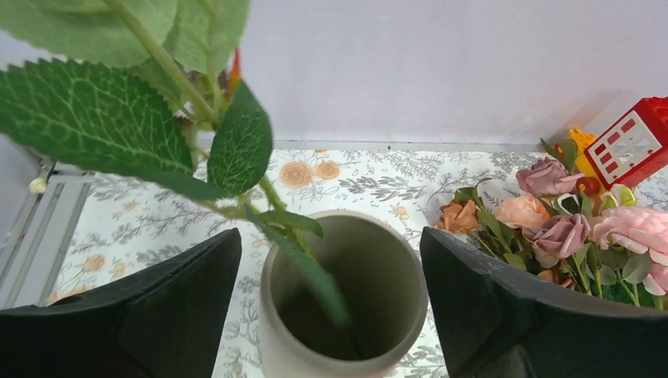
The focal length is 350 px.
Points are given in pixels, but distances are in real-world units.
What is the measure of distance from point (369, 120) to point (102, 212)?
12.98 inches

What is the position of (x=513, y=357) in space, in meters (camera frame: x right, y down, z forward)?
(0.038, 0.036, 0.073)

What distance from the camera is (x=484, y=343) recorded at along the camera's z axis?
8.7 cm

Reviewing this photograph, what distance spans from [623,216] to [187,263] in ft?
1.241

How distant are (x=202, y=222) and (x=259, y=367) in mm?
167

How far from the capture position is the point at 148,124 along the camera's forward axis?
0.082 m

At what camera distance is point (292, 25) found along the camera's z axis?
1.086 feet

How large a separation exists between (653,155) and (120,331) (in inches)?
19.73

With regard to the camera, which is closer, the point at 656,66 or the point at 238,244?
the point at 238,244

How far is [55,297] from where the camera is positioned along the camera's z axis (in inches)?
12.99

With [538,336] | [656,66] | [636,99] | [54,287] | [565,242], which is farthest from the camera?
[636,99]

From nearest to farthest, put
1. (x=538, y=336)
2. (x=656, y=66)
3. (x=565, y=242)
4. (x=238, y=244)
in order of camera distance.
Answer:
1. (x=538, y=336)
2. (x=238, y=244)
3. (x=565, y=242)
4. (x=656, y=66)

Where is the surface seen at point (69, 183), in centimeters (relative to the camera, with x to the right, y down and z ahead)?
(-32.1, -0.7, 41.7)

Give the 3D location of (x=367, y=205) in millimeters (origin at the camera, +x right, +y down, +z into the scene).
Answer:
(40, 20, 419)

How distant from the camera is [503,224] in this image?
1.209 feet

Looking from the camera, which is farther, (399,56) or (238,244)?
(399,56)

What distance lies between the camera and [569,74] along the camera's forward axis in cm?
40.5

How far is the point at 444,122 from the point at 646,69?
9.19 inches

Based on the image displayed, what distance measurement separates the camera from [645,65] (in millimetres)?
400

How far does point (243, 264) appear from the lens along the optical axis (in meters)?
0.365

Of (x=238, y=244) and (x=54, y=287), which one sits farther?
(x=54, y=287)

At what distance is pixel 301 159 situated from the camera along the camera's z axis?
447 millimetres

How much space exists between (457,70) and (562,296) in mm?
362
